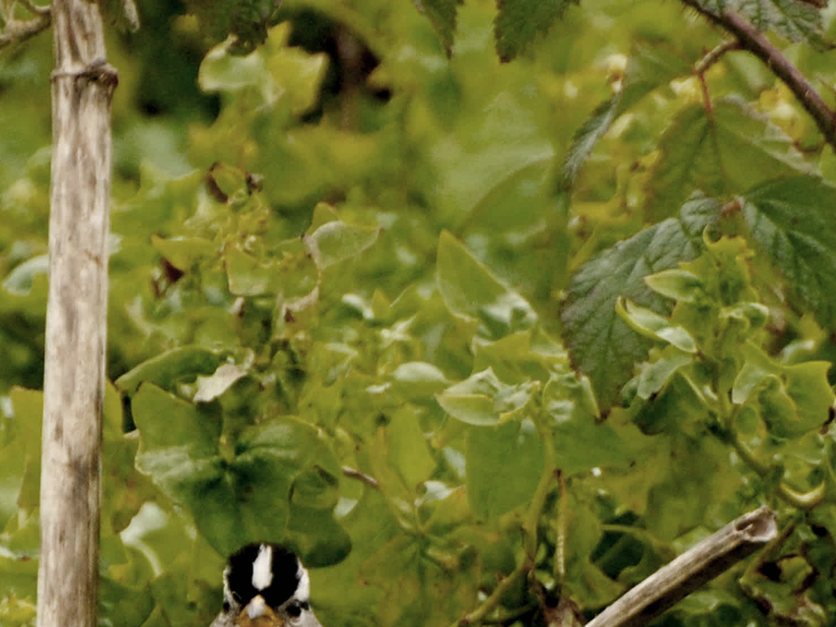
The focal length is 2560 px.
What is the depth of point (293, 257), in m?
0.691
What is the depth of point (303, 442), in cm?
67.0
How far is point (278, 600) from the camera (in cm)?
70.5
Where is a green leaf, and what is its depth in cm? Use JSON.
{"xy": [243, 475], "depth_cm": 67.4}
